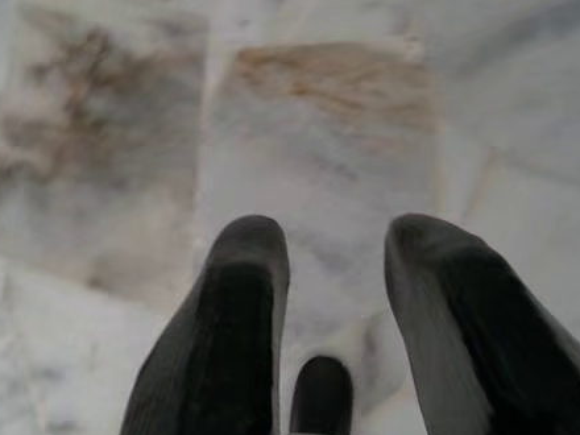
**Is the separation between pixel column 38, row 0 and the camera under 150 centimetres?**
Yes.

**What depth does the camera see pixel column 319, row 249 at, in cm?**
69.5

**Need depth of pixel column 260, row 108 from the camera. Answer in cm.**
74.8

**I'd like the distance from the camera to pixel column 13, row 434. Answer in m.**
0.703

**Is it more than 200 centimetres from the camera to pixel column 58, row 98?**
No.

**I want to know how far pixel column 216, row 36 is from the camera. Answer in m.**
0.790

